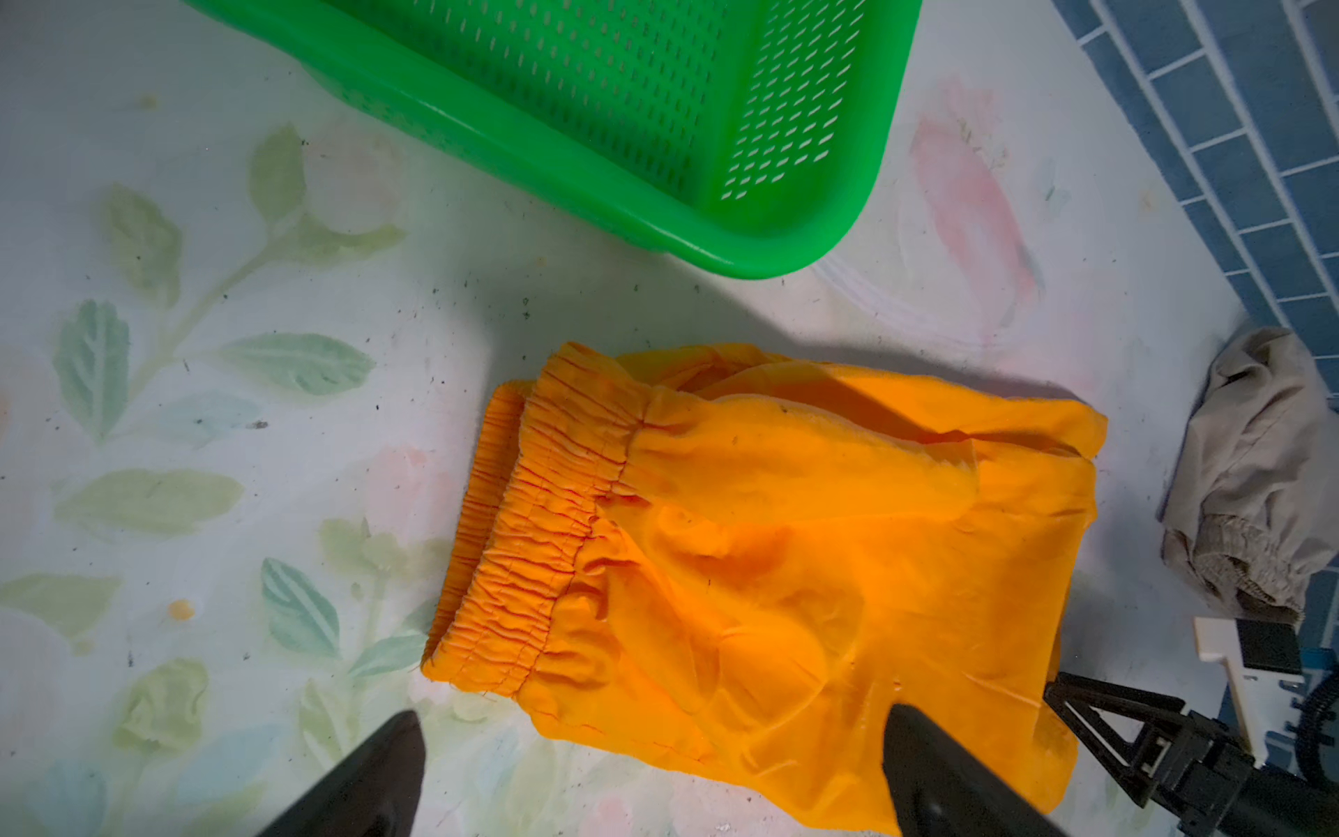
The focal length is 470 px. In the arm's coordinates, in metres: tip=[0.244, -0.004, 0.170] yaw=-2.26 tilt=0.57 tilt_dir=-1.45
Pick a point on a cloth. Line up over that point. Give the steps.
Cloth: pixel (796, 566)
Where the gripper would land: (538, 568)
Offset right in the image ≈ 0.146 m
Offset up in the image ≈ -0.020 m
Image right, in the arm's axes = (cos(yaw), sin(yaw)) = (cos(-2.26), sin(-2.26)) = (-0.636, -0.772)
Image up, in the arm's axes = (-sin(yaw), cos(yaw)) = (0.772, -0.636)
Move = offset right · image right + offset up · image up = 0.146 · (-0.636, -0.772) + (-0.020) · (0.772, -0.636) = (-0.108, -0.100) m
Goal = tip + move = (0.244, -0.004) + (-0.108, -0.100) = (0.136, -0.104) m
Distance to move = √((-0.108)² + (-0.100)²) = 0.147 m
Lined up before moving (within 0.02 m)? 0.147 ≥ 0.02, so no
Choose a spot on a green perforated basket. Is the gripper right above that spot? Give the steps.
Green perforated basket: pixel (761, 259)
Where the gripper would land: (538, 568)
Offset right in the image ≈ 0.076 m
Offset up in the image ≈ 0.113 m
Image right, in the arm's axes = (cos(yaw), sin(yaw)) = (cos(-2.26), sin(-2.26)) = (-0.636, -0.772)
Image up, in the arm's axes = (-sin(yaw), cos(yaw)) = (0.772, -0.636)
Move = offset right · image right + offset up · image up = 0.076 · (-0.636, -0.772) + 0.113 · (0.772, -0.636) = (0.039, -0.131) m
Goal = tip + move = (0.244, -0.004) + (0.039, -0.131) = (0.283, -0.135) m
Distance to move = √(0.039² + (-0.131)²) = 0.137 m
Lined up (within 0.02 m)? 0.137 ≥ 0.02, so no
